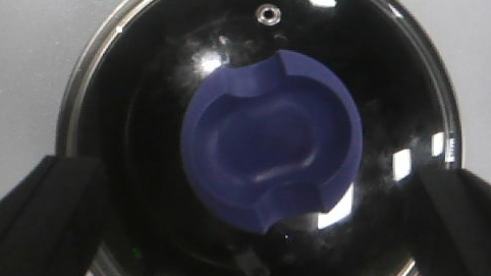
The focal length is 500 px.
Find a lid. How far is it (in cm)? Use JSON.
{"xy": [259, 73], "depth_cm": 17.3}
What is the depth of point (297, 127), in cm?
16.9
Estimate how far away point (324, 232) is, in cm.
20.3
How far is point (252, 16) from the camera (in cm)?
21.6
